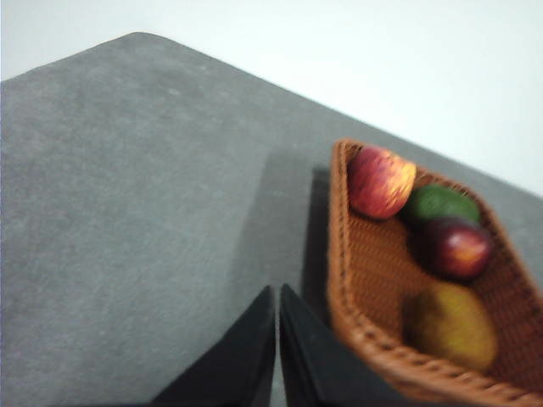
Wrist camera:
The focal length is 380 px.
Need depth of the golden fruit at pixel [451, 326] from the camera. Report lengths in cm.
26.4
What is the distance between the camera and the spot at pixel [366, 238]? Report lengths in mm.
391
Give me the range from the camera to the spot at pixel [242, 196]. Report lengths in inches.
15.2
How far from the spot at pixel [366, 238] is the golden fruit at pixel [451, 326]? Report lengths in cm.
13.8
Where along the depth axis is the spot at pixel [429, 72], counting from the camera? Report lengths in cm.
68.2
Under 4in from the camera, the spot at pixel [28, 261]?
No.
